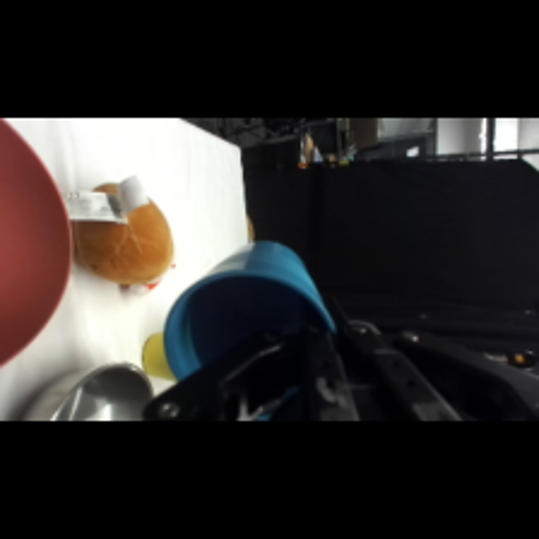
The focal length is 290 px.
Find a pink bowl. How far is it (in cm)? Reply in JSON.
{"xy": [34, 222], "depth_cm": 20.9}
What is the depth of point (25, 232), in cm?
21.0
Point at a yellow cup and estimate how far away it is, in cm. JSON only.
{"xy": [155, 357], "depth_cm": 38.1}
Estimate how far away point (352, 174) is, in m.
1.137
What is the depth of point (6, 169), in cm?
19.4
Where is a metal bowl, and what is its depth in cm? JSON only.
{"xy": [119, 391], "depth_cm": 31.8}
